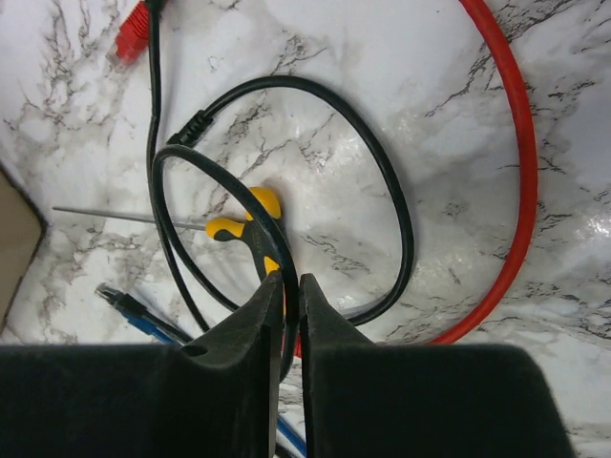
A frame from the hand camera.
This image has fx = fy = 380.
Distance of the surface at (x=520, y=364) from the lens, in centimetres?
3.2 cm
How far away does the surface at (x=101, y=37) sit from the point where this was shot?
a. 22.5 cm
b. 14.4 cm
a
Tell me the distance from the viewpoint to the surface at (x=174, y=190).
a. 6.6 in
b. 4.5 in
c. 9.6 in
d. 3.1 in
c
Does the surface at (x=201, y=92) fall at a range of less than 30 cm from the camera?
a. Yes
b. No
a
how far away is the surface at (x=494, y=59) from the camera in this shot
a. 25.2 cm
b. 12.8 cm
b
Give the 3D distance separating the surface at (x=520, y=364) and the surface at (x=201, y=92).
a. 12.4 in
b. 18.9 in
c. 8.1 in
c
